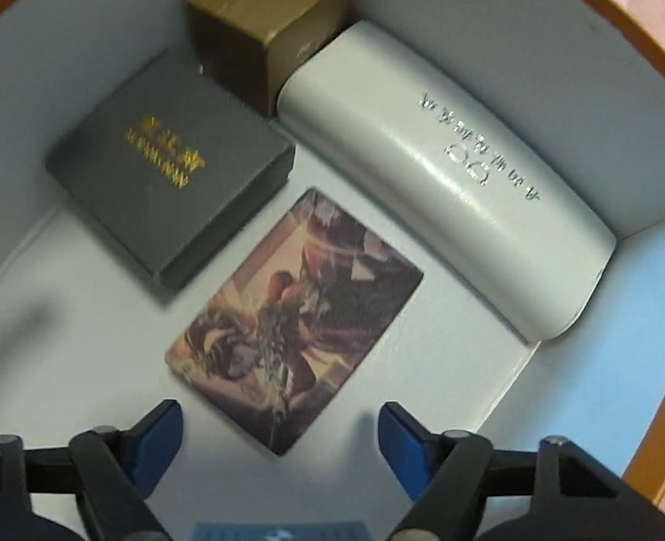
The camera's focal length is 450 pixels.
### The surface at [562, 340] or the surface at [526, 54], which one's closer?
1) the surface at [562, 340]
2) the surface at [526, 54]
2)

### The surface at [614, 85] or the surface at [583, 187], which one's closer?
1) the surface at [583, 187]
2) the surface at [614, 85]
2)

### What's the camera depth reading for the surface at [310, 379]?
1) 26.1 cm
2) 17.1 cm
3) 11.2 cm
2)

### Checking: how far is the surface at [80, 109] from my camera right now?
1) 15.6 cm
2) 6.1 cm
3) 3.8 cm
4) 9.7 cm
1)

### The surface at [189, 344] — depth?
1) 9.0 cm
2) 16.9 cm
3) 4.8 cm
2)

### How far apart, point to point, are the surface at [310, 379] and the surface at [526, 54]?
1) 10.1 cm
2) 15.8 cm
2)

